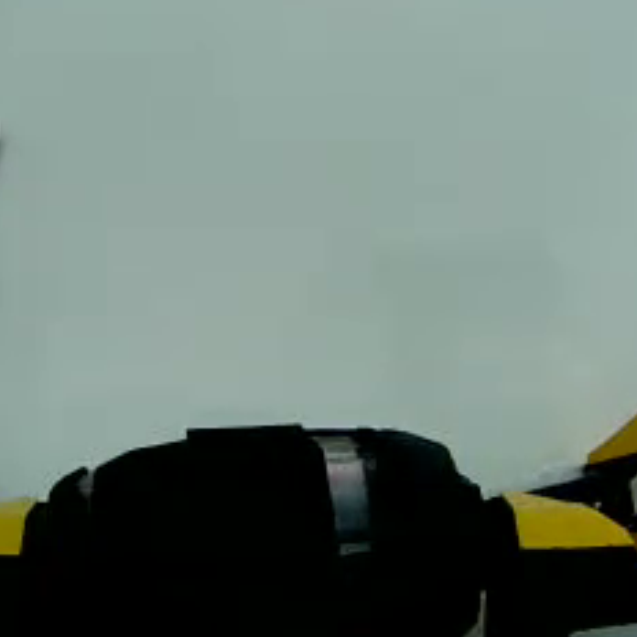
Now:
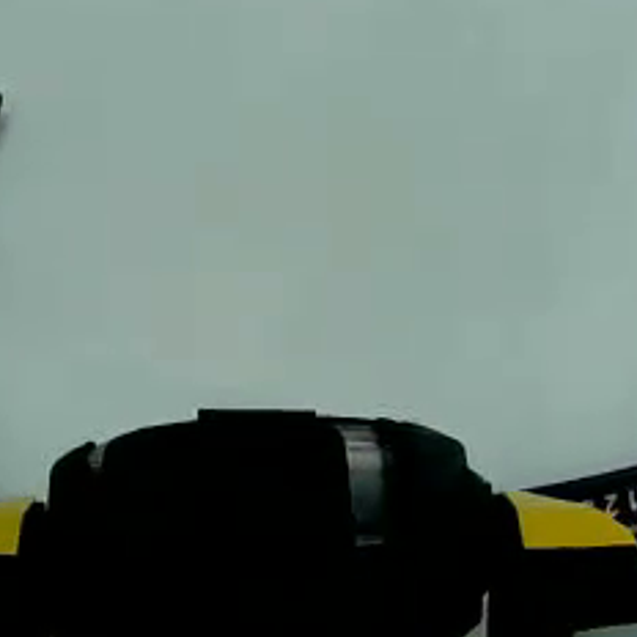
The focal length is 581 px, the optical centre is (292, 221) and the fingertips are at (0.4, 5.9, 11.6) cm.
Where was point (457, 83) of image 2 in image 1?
[453, 92]
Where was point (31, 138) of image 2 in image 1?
[26, 160]
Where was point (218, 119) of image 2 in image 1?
[214, 137]
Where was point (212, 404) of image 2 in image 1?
[201, 424]
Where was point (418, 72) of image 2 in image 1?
[414, 83]
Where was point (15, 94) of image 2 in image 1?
[8, 117]
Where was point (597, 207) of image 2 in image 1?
[596, 212]
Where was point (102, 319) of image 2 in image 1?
[101, 342]
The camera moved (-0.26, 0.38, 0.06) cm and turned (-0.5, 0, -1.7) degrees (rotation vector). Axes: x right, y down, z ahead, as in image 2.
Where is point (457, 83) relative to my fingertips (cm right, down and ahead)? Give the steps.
Same point in image 1: (453, 92)
Lens distortion: small
Without the rotation = (453, 92) rotated by (0.5, 0, 1.7) degrees = (457, 92)
Disparity in y = 92 − 83 = 9 px, too small to triangulate
Depth ≈ 27.4 cm
Right of the camera ≈ 8.2 cm
Down from the camera ≈ -6.9 cm
From the fingertips = (right, down, depth) − fingertips = (8.2, -6.9, 27.4) − (0.4, 5.9, 11.6) = (7.8, -12.8, 15.8) cm
Would closing now pinch that exact spot? no
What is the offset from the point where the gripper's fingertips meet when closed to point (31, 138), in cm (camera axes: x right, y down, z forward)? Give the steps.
Same point in image 1: (26, 160)
Lens distortion: too large to triangulate
Depth ≈ 21.2 cm
Right of the camera ≈ -10.3 cm
Down from the camera ≈ -3.3 cm
From the fingertips = (right, down, depth) − fingertips = (-10.3, -3.3, 21.2) − (0.4, 5.9, 11.6) = (-10.7, -9.2, 9.6) cm
Would closing now pinch that exact spot? no
